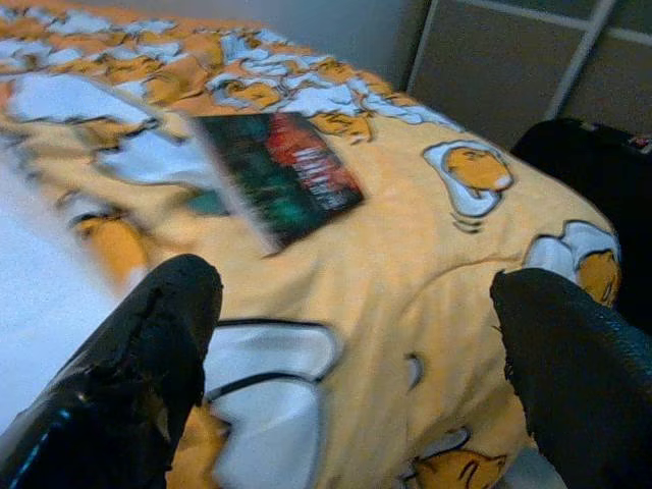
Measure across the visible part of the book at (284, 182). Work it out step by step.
True span: about 13.2 cm
Edges: (244, 115), (313, 229)
Span in pixels = sqrt((313 - 244)^2 + (229 - 115)^2) = 133 px
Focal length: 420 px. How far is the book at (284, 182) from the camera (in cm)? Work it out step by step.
Distance from the camera = focal length * true span / span in pixels = 420 * 13.2 / 133 = 41.7 cm
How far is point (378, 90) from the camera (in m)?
0.905
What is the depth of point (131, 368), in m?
0.061
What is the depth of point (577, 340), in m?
0.071
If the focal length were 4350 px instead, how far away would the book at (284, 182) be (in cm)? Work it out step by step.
Distance from the camera = focal length * true span / span in pixels = 4350 * 13.2 / 133 = 431.7 cm
